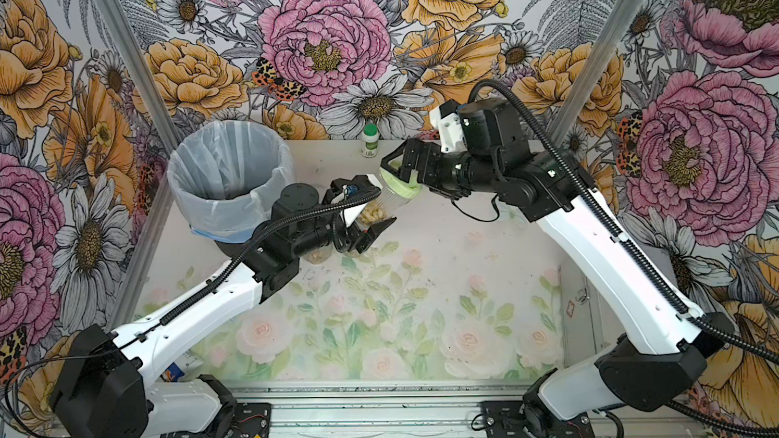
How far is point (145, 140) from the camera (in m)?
1.114
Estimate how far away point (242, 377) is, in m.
0.812
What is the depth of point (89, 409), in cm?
42.5
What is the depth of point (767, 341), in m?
0.637
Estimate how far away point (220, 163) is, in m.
0.948
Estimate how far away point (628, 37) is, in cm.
94.6
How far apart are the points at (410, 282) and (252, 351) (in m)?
0.386
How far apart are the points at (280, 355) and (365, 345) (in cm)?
18.2
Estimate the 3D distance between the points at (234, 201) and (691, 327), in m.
0.683
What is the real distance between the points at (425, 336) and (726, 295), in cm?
54.4
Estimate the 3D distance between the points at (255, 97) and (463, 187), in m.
0.760
